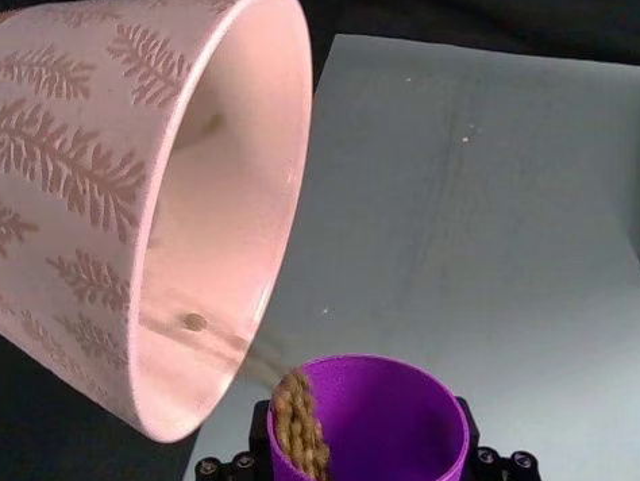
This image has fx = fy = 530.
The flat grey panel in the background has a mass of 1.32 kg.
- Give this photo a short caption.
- Tilted pink vessel and purple container
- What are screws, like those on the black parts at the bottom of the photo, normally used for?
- They are used to fasten parts together.
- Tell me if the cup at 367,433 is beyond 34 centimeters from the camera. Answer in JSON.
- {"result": false}
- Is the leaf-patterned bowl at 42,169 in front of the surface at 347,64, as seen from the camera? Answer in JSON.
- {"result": true}
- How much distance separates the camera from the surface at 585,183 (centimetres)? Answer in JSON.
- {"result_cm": 81.6}
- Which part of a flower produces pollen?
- The anther, which is part of the stamen, produces pollen.
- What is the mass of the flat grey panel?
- The flat grey panel has a mass of 1.32 kg.
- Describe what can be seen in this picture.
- A pale pink vessel with a leaf pattern is tipped on its side above a purple round container with a brown, braided-looking piece in it, with a flat grey surface behind.
